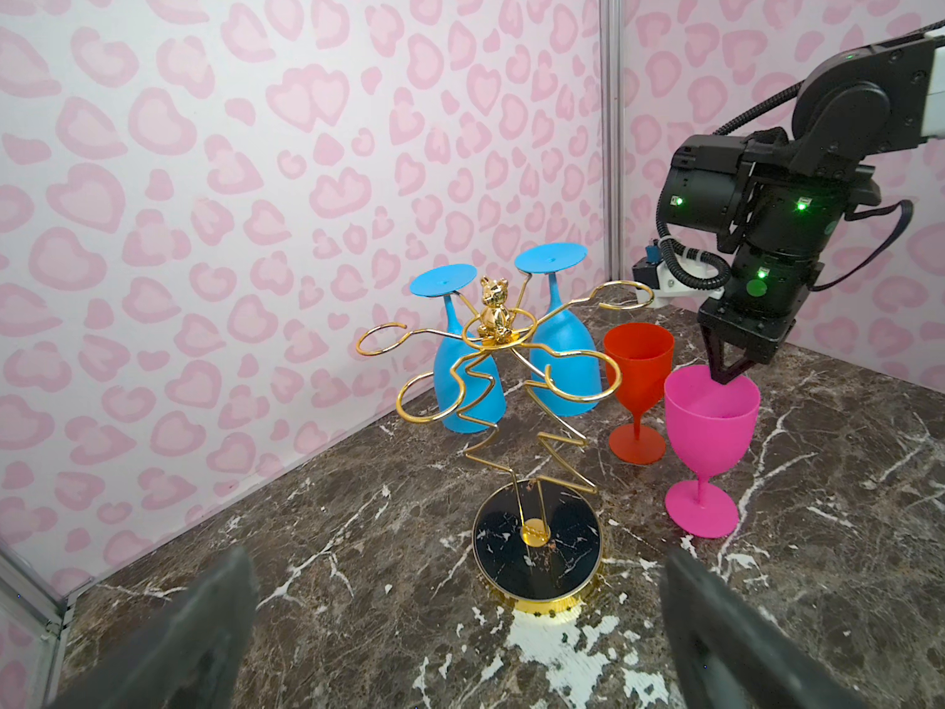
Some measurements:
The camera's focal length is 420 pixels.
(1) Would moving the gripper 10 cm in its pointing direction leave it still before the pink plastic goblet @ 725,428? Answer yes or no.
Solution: Yes
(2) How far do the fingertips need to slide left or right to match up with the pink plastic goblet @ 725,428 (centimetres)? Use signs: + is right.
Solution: 26.3
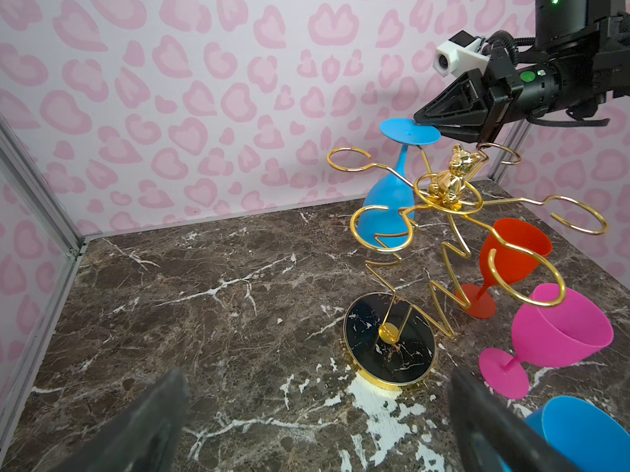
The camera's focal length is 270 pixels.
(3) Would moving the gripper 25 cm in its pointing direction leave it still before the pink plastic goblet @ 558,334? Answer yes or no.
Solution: No
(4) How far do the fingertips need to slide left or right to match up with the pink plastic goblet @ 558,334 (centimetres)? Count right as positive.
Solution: 29.0
